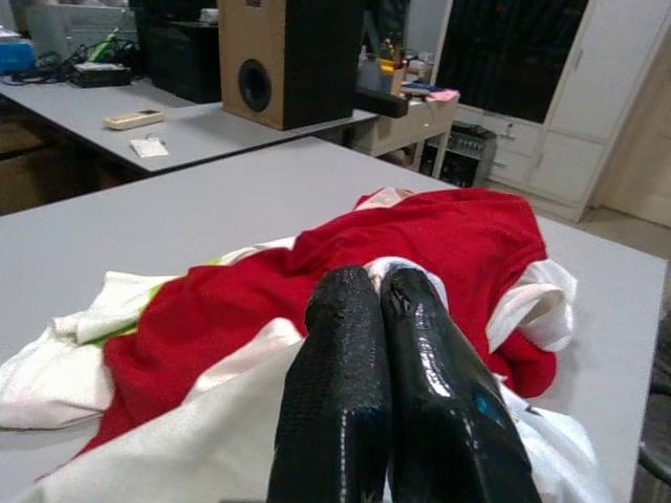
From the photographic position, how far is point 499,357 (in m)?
0.362

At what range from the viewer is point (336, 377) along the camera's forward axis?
0.059 metres

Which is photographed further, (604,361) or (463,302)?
(604,361)

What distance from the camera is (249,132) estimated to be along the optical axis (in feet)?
3.000

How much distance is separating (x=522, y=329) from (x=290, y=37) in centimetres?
74.0

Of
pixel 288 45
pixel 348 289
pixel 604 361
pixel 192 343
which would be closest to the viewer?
pixel 348 289

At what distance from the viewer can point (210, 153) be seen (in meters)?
0.799

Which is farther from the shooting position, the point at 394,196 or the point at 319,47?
the point at 319,47

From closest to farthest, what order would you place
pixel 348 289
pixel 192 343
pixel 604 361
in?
pixel 348 289 → pixel 192 343 → pixel 604 361

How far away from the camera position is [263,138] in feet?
2.926

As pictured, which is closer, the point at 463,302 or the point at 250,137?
the point at 463,302

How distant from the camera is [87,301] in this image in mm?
425

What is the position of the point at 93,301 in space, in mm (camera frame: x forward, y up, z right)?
(426, -45, -248)

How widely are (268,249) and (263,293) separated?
0.059 meters

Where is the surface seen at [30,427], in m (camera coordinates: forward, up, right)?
(0.306, -0.123, -0.223)

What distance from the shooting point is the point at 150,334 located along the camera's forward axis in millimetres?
318

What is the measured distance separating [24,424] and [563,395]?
0.439 metres

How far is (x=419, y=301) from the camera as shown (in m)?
0.076

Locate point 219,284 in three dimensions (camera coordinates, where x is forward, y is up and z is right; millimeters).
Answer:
(321, -22, -90)

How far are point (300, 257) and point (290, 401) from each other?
10.37 inches

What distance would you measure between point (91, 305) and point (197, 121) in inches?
25.25

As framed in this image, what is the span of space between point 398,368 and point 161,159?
781mm

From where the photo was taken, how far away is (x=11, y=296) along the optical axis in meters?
0.422
